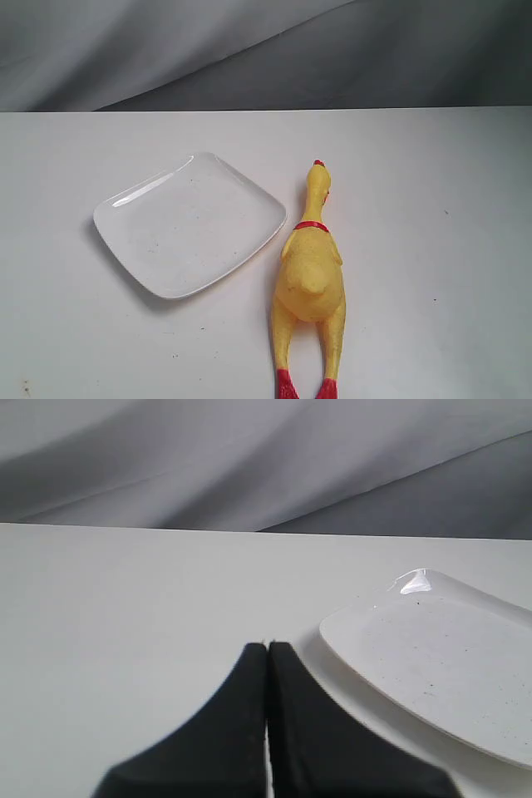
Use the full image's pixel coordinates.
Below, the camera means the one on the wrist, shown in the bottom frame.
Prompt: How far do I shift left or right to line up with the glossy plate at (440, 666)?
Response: Right by 14.8 centimetres

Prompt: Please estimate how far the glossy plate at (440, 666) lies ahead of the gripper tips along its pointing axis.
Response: About 20.2 centimetres

